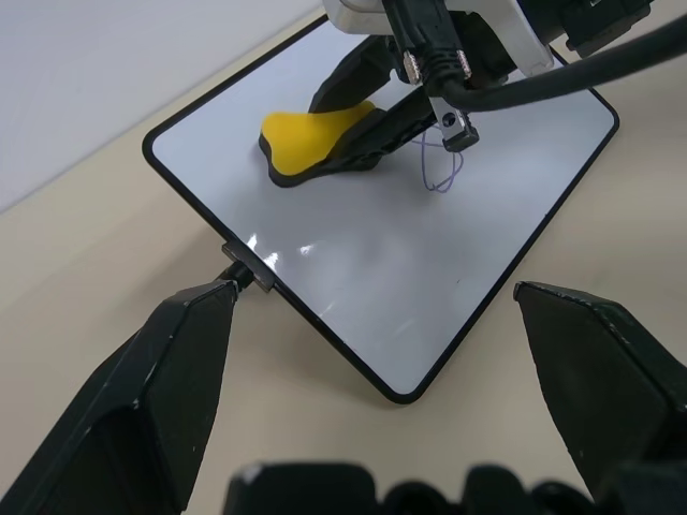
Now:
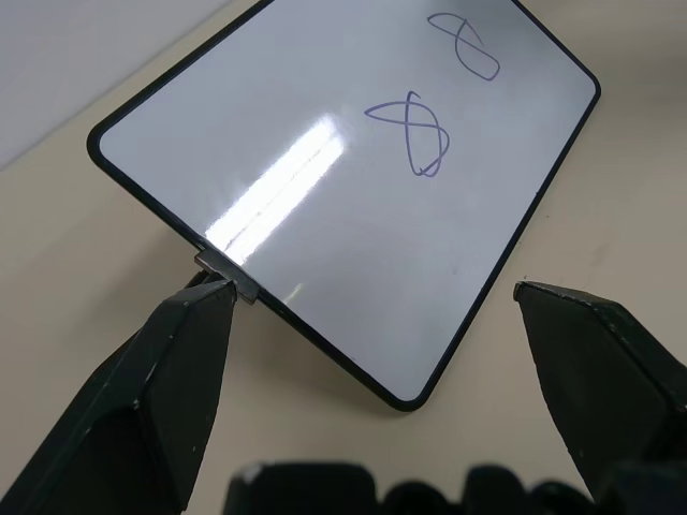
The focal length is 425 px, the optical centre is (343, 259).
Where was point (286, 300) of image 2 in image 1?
[298, 292]
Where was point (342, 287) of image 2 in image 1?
[352, 284]
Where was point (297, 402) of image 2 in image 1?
[304, 390]
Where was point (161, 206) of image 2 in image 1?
[199, 201]
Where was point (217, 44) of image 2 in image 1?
[259, 67]
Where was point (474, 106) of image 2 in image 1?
[490, 132]
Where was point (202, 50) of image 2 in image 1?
[246, 72]
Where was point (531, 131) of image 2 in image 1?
[545, 157]
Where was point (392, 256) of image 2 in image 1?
[400, 262]
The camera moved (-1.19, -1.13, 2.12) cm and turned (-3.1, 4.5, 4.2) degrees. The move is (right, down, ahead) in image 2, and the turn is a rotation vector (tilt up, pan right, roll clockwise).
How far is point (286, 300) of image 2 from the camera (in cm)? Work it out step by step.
Match in image 1: (298, 292)
Lens distortion: small
Without the rotation = (298, 292) rotated by (3.1, -4.5, -4.2) degrees = (266, 274)
Shift in y = 274 - 300 = -26 px
Pixels from centre = 274 - 259 = 15 px
Depth = (focal length * move down - pixels from centre * move ahead) / shift = (425 * (-1.13) - 15 * 2.12) / (-26) = (-480.25 - 31.8) / (-26) = -512.05 / (-26) = 19.7 cm
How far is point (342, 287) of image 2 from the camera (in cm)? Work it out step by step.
Match in image 1: (352, 284)
Lens distortion: small
Without the rotation = (352, 284) rotated by (3.1, -4.5, -4.2) degrees = (320, 262)
Shift in y = 262 - 287 = -25 px
Pixels from centre = 262 - 259 = 3 px
Depth = (focal length * move down - pixels from centre * move ahead) / shift = (425 * (-1.13) - 3 * 2.12) / (-25) = (-480.25 - 6.36) / (-25) = -486.61 / (-25) = 19.5 cm
